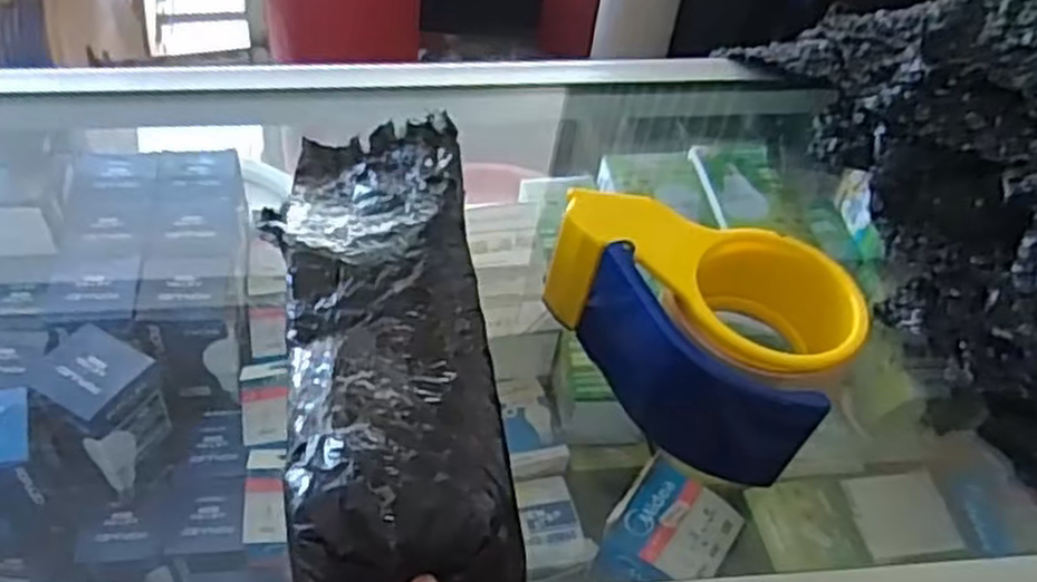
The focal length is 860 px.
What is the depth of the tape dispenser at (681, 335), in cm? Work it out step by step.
Edge pixels: (549, 262), (863, 346)
Physical size ≈ 14.7 cm
Size in pixels = √((863 - 549)² + (346 - 262)²) = 325 px
Depth = focal length × physical size / size in pixels = 860 × 14.7 / 325 = 38.9 cm
